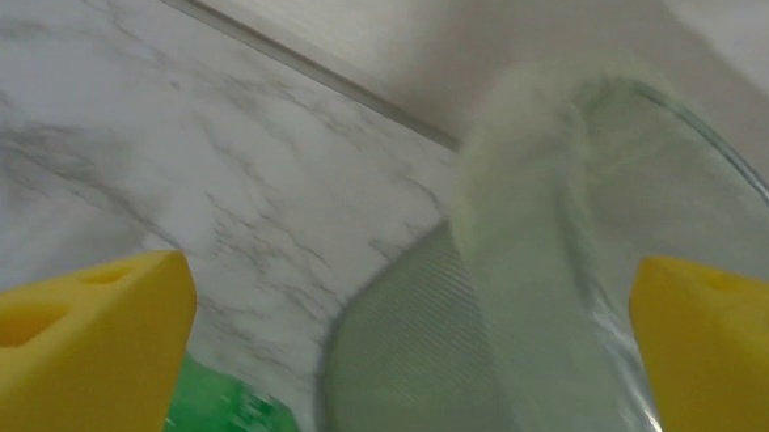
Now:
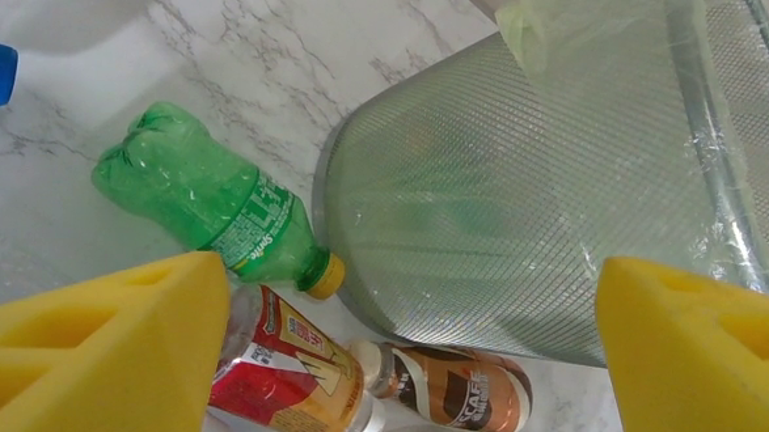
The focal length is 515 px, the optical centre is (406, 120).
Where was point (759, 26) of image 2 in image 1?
[720, 152]
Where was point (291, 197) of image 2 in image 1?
[278, 409]
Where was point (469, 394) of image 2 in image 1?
out of view
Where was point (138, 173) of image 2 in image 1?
hidden
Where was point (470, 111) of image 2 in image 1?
[429, 301]
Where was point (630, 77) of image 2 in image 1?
[535, 265]
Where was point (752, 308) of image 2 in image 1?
on the gripper
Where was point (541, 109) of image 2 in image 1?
[479, 297]
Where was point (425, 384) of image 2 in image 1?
out of view
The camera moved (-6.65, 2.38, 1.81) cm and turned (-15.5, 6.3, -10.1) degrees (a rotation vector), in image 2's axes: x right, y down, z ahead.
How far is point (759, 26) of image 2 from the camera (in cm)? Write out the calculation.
In image 1: (720, 152)
Lens distortion: small
Corrected for the turn = (720, 152) rotated by (15.5, -6.3, 10.1) degrees = (651, 62)
Disparity in x = 651 - 759 = -108 px
Pixels from centre = 651 - 406 = 245 px
Depth = (focal length * move right - pixels from centre * move ahead) / disparity = (515 * (-6.65) - 245 * 1.81) / (-108) = (-3424.75 - 443.45) / (-108) = -3868.2 / (-108) = 35.8 cm
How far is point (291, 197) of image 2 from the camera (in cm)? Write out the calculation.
In image 1: (278, 409)
Lens distortion: small
Corrected for the turn = (278, 409) rotated by (15.5, -6.3, 10.1) degrees = (197, 225)
Disparity in x = 197 - 291 = -94 px
Pixels from centre = 197 - 406 = -209 px
Depth = (focal length * move right - pixels from centre * move ahead) / disparity = (515 * (-6.65) - (-209) * 1.81) / (-94) = (-3424.75 - (-378.29)) / (-94) = -3046.46 / (-94) = 32.4 cm
